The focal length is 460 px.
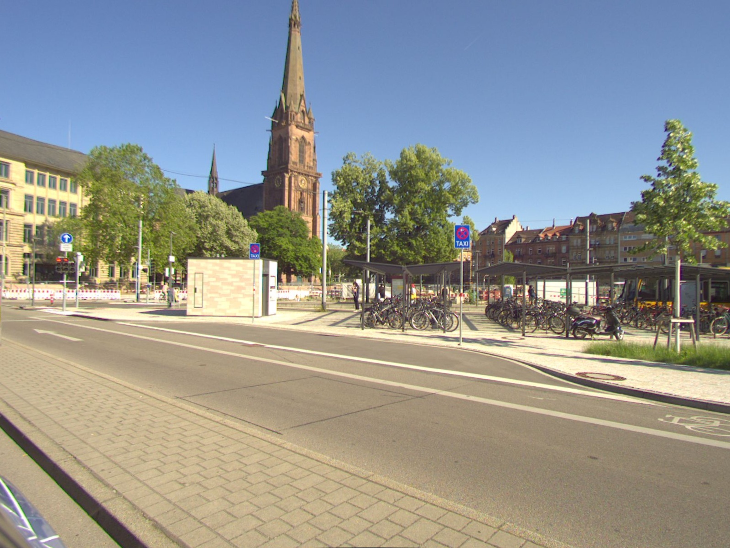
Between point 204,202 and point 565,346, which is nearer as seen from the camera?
point 565,346

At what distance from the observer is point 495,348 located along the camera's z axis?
11.9 meters

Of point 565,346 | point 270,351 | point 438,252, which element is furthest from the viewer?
point 438,252

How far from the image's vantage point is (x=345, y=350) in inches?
451

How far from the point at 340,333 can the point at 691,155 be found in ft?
36.2

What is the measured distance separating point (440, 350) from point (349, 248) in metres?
50.4

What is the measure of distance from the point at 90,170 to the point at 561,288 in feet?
207

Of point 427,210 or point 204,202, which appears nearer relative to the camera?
point 427,210

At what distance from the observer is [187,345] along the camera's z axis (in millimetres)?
12145

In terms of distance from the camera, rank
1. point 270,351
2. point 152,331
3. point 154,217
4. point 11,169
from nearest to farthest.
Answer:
point 270,351 → point 152,331 → point 154,217 → point 11,169

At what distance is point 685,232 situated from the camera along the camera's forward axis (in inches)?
412

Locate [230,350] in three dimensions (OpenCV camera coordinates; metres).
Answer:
(-3.32, 1.85, 11.32)

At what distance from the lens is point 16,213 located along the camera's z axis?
67602 millimetres

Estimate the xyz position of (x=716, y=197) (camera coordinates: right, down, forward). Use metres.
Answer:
(8.34, -1.77, 10.64)

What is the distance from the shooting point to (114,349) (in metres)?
10.9

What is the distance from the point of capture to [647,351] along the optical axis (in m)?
11.1

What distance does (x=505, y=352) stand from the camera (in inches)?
436

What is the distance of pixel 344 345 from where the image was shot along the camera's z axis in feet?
40.1

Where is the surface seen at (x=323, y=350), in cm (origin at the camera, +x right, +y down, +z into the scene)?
(-104, 188, 1147)

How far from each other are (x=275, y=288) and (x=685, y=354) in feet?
62.1

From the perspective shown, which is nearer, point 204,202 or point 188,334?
point 188,334

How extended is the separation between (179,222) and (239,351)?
69928mm

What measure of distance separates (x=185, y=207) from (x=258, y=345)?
66.4 meters
